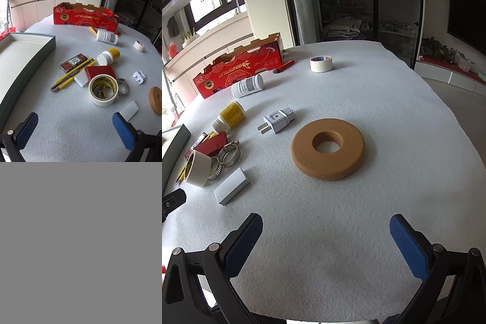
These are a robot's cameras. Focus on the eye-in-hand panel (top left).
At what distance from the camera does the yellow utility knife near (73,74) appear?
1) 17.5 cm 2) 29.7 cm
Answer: 1
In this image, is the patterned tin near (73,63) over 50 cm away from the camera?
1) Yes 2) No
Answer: 2
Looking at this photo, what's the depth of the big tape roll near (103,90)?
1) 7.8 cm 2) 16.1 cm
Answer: 2
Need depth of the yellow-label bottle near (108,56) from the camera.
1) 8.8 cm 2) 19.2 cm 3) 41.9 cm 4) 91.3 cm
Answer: 2
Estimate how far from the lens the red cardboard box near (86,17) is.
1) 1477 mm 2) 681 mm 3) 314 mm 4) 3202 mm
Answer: 3
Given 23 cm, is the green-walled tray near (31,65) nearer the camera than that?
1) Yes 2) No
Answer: 1
